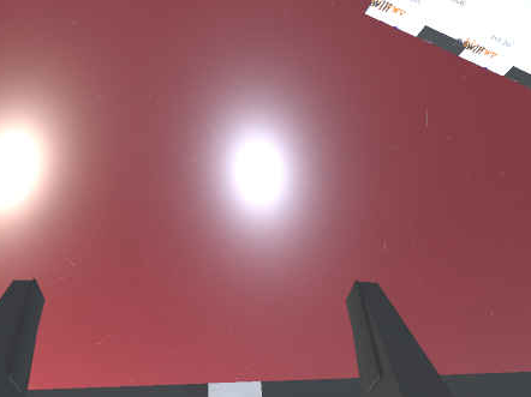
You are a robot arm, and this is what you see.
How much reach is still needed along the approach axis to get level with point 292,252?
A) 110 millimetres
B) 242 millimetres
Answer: B) 242 millimetres
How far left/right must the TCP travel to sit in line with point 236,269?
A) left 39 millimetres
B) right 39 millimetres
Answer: B) right 39 millimetres
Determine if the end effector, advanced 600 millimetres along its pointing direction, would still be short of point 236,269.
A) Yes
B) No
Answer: B) No
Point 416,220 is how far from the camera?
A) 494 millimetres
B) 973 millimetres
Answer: A) 494 millimetres
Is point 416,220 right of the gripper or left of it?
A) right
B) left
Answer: A) right
